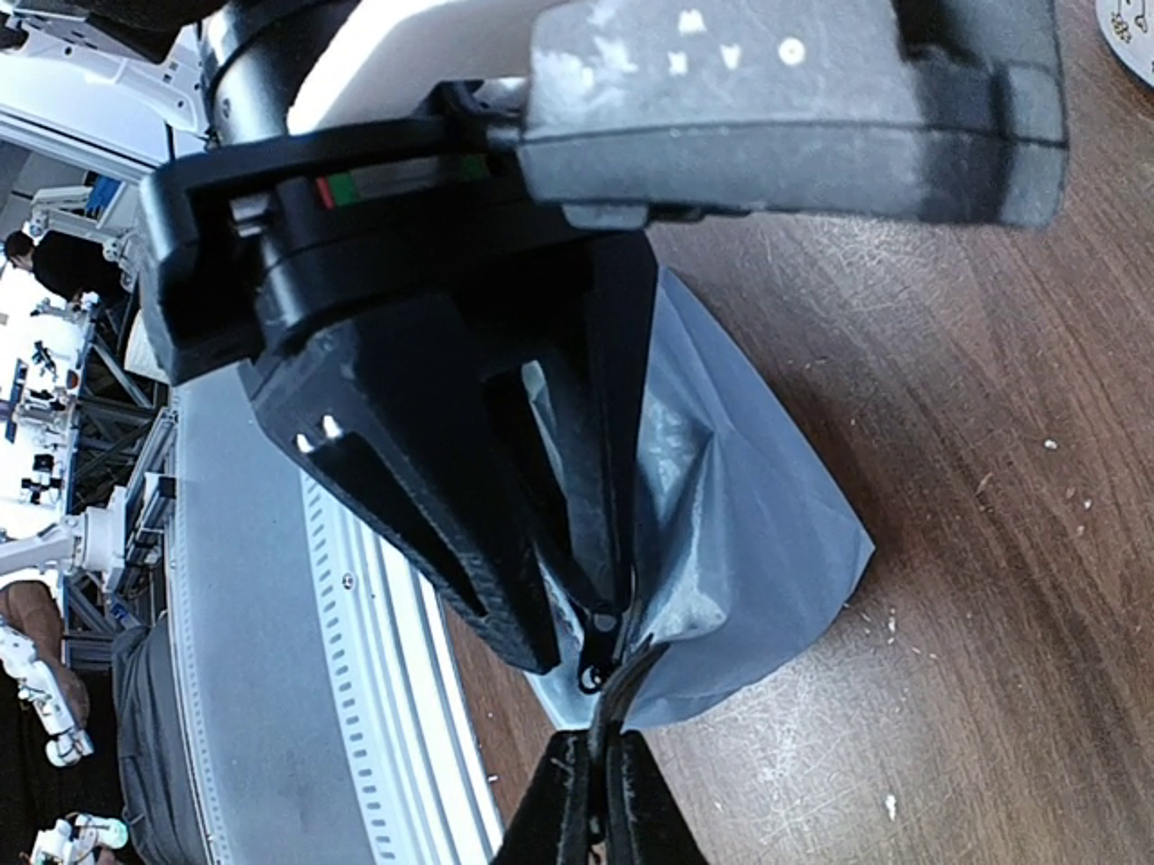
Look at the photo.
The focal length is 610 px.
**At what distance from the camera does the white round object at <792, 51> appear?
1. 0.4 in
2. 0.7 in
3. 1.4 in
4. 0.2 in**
3. 1.4 in

